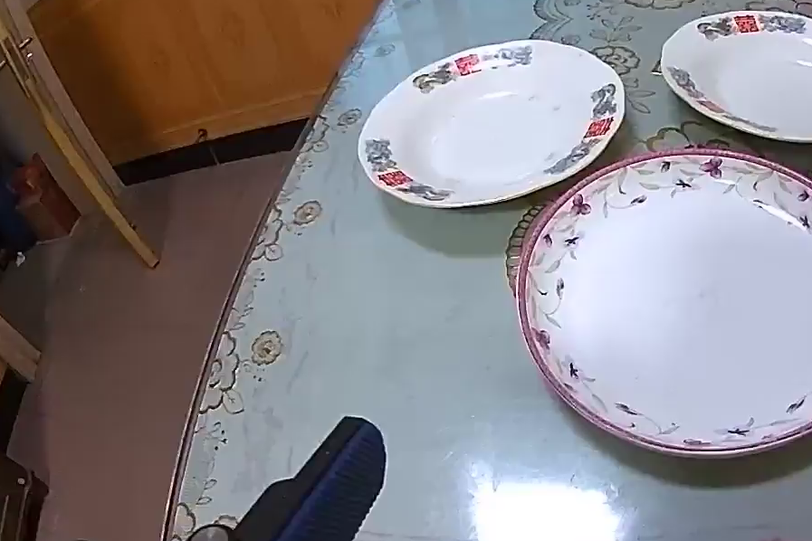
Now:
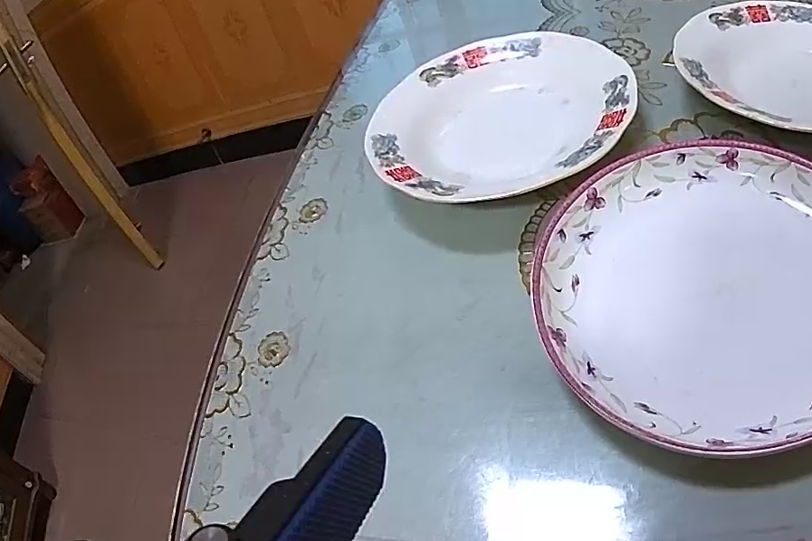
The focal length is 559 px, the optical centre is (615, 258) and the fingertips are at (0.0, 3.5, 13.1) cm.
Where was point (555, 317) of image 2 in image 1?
[539, 320]
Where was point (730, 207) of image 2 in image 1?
[713, 214]
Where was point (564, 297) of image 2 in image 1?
[549, 300]
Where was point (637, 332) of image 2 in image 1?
[620, 334]
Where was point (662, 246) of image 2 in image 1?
[646, 250]
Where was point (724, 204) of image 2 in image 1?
[707, 210]
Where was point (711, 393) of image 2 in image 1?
[691, 392]
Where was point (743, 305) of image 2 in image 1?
[723, 309]
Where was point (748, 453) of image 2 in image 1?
[725, 453]
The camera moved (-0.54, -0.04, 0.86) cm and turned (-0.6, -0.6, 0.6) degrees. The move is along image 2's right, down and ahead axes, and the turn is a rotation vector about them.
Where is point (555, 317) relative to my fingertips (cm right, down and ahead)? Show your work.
Match in image 1: (539, 320)
Lens distortion: small
Without the rotation = (539, 320) rotated by (0.6, 0.6, -0.6) degrees = (546, 315)
Parallax in x = 546 - 555 = -9 px, too small to triangulate
Depth ~ 27.9 cm
Right of the camera = (x - centre x) * depth / focal length = (555 - 615) * 27.9 / 559 = -3.0 cm
Down from the camera = (y - centre y) * depth / focal length = (317 - 258) * 27.9 / 559 = 2.9 cm
Offset = (right, down, depth) - fingertips = (-3.0, 2.9, 27.9) - (0.0, 3.5, 13.1) = (-3.0, -0.6, 14.8) cm
Between the fingers? no
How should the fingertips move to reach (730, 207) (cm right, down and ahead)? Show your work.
Match in image 1: (713, 214)
Lens distortion: too large to triangulate
Depth ~ 33.3 cm
Right of the camera ~ 7.0 cm
Down from the camera ~ -3.1 cm
Offset = (right, down, depth) - fingertips = (7.0, -3.1, 33.3) - (0.0, 3.5, 13.1) = (7.0, -6.6, 20.2) cm
Between the fingers? no
